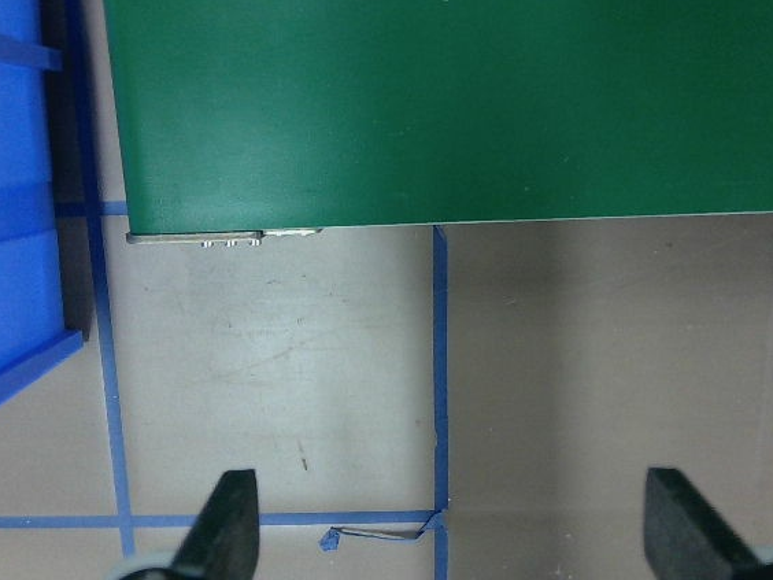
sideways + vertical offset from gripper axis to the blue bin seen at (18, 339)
left by 25.4 cm and down by 2.2 cm
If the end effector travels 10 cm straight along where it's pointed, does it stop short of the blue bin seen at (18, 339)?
yes
